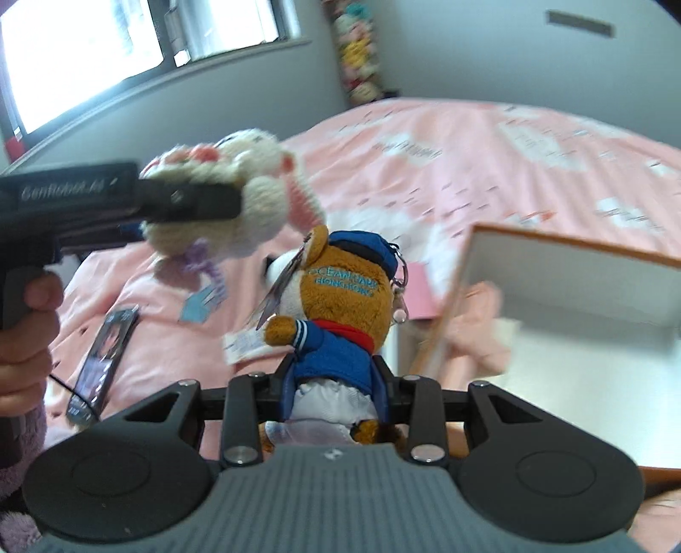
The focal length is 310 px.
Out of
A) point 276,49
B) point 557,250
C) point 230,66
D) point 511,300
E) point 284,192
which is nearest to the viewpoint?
point 284,192

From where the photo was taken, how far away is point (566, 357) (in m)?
0.288

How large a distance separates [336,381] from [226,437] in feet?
0.196

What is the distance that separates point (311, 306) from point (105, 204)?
9.5cm

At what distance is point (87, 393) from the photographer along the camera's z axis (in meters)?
0.263

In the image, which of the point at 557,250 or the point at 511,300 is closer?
the point at 557,250

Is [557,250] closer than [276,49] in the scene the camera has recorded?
Yes

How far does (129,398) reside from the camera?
10.20 inches

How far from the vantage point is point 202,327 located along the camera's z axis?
0.377m

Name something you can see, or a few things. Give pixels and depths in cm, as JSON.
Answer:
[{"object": "orange-rimmed box", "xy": [575, 255], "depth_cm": 26.6}, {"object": "sailor bear", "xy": [341, 315], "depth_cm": 13.6}]

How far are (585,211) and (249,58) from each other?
1751 mm

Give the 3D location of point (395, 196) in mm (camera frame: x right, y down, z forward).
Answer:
(121, -180, 617)

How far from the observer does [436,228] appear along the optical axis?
18.35 inches

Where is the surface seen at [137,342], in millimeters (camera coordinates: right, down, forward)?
(-224, 64, 309)

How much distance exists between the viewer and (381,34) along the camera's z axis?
1708mm

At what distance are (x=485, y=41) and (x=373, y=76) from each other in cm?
84.9

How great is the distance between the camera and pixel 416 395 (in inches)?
3.45

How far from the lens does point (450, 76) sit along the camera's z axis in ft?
5.534
